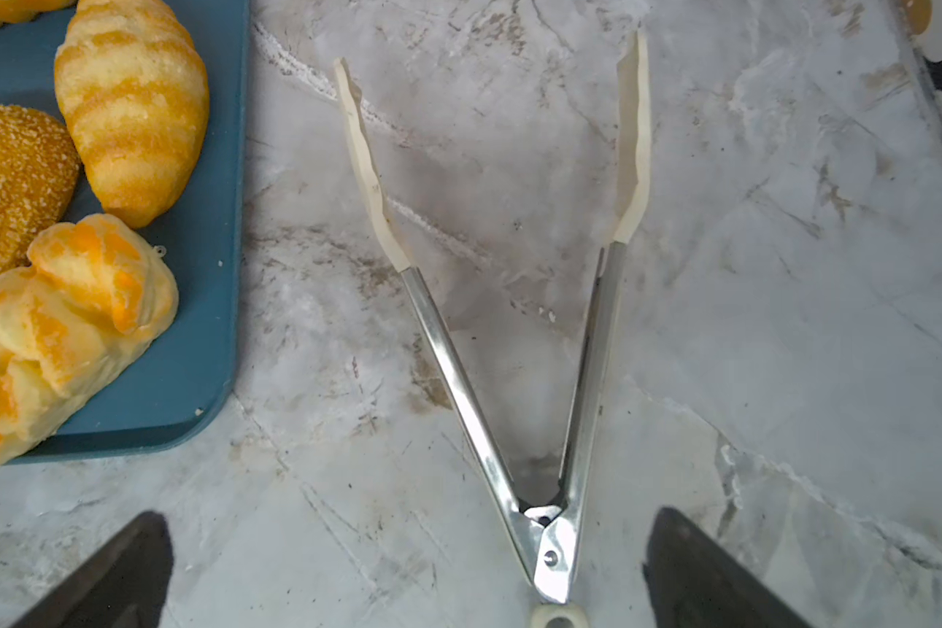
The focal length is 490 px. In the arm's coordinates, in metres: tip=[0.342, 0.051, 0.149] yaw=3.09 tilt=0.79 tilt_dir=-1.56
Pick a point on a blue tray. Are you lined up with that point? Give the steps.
Blue tray: at (144, 404)
Where the gripper would land if lowered straight down: (420, 476)
Offset right in the picture ≈ -0.130 m
Offset up in the picture ≈ 0.029 m
Picture right, in the arm's axes = (cos(yaw), sin(yaw)) = (cos(3.09), sin(3.09)) = (-0.999, 0.052)
Picture up, in the arm's axes = (-sin(yaw), cos(yaw)) = (-0.052, -0.999)
Move = offset right · picture right + offset up · picture up = -0.130 · (-0.999, 0.052) + 0.029 · (-0.052, -0.999) = (0.128, -0.036) m
Target = tip + move = (0.342, 0.051) + (0.128, -0.036) = (0.470, 0.015) m
Distance to move = √(0.128² + (-0.036)²) = 0.133 m
Lined up (within 0.02 m)? 0.133 ≥ 0.02, so no
